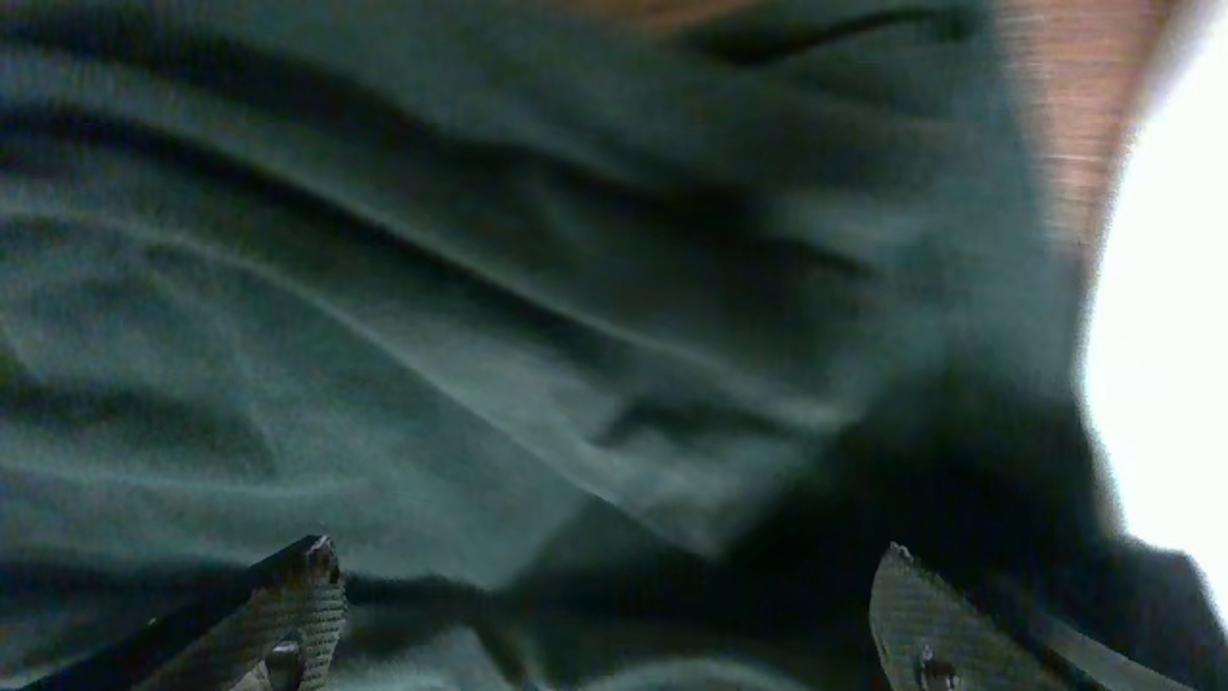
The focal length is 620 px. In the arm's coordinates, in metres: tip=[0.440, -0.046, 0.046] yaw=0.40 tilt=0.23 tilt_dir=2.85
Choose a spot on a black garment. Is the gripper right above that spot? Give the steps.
Black garment: pixel (534, 298)
Going straight down, the gripper lands at: (643, 450)
Error right in the image: about -0.024 m
Error up in the image: about 0.032 m
Image right, in the arm's axes = (cos(yaw), sin(yaw)) = (cos(0.40), sin(0.40)) = (0.921, 0.389)
Image up, in the arm's axes = (-sin(yaw), cos(yaw)) = (-0.389, 0.921)
Move = error right * image right + error up * image up = -0.024 * (0.921, 0.389) + 0.032 * (-0.389, 0.921) = (-0.035, 0.020) m
Goal = tip + move = (0.440, -0.046) + (-0.035, 0.020) = (0.405, -0.026) m
Length of the move = sqrt((-0.035)^2 + 0.020^2) = 0.040 m
Lined up (within 0.02 m)? 0.040 >= 0.02, so no
